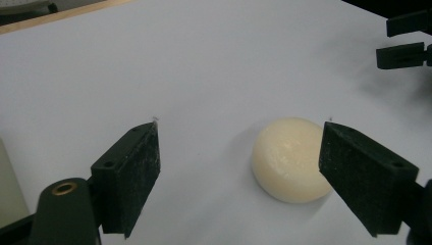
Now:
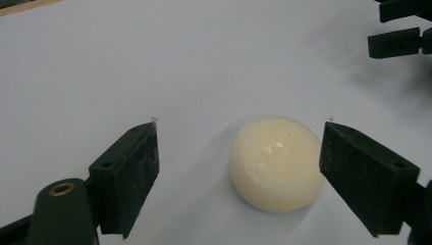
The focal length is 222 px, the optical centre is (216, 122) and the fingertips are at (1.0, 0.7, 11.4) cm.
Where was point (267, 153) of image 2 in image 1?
[287, 149]
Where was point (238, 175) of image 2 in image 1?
[263, 167]
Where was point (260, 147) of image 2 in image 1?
[281, 144]
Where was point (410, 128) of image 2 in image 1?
[414, 133]
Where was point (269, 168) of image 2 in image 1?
[290, 162]
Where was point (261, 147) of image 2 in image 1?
[282, 144]
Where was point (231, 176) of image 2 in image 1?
[254, 170]
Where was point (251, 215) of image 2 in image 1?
[271, 206]
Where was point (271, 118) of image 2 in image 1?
[290, 120]
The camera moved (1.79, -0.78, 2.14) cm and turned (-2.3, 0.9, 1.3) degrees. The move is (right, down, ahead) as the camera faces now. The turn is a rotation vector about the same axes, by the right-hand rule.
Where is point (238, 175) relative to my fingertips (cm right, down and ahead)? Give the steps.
Match in image 1: (263, 167)
Lens distortion: small
Without the rotation = (263, 167) rotated by (2.3, -0.9, -1.3) degrees = (260, 157)
Shift in x = 260 - 238 = 22 px
Pixels from centre = 260 - 216 = 44 px
Depth = (focal length · move right - pixels from centre · move ahead) / shift = (222 · 1.79 - 44 · 2.14) / 22 = (397.38 - 94.16) / 22 = 303.22 / 22 = 13.8 cm
Right of the camera = (x - centre x) · depth / focal length = (238 - 216) · 13.8 / 222 = 1.4 cm
Down from the camera = (y - centre y) · depth / focal length = (175 - 122) · 13.8 / 222 = 3.3 cm
Offset = (right, down, depth) - fingertips = (1.4, 3.3, 13.8) - (1.0, 0.7, 11.4) = (0.4, 2.6, 2.4) cm
Between the fingers? no
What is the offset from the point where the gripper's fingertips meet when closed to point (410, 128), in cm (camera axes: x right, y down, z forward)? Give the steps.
Match in image 1: (414, 133)
Lens distortion: small
Without the rotation = (414, 133) rotated by (2.3, -0.9, -1.3) degrees = (408, 120)
Shift in y = 120 - 128 = -8 px, too small to triangulate
Depth ≈ 20.7 cm
Right of the camera ≈ 18.3 cm
Down from the camera ≈ 0.5 cm
Offset = (right, down, depth) - fingertips = (18.3, 0.5, 20.7) - (1.0, 0.7, 11.4) = (17.3, -0.2, 9.3) cm
Between the fingers? no
